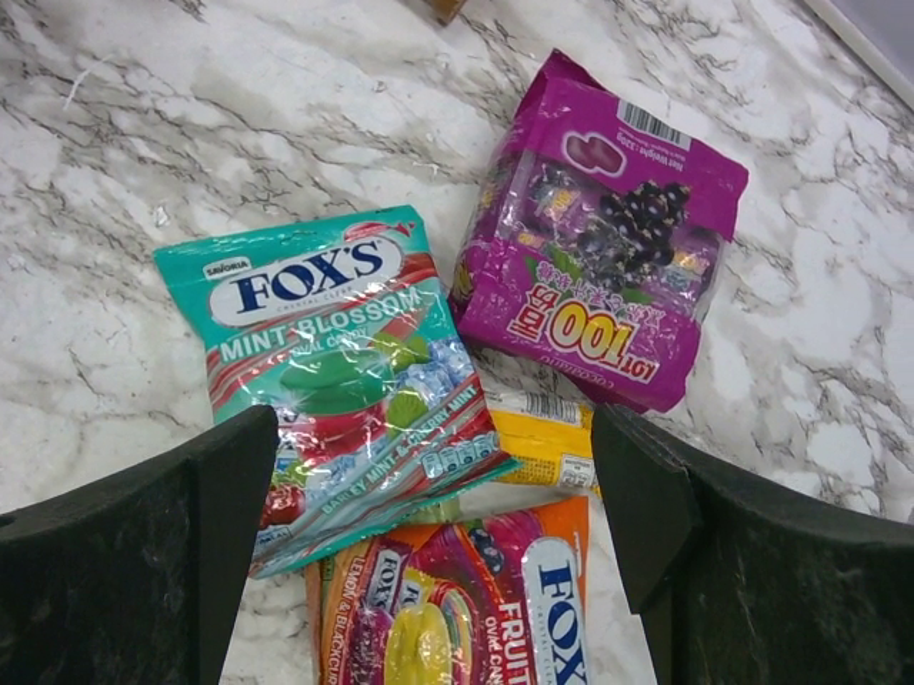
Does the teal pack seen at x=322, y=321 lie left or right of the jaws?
left
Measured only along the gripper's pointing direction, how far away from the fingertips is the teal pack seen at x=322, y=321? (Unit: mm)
101 millimeters
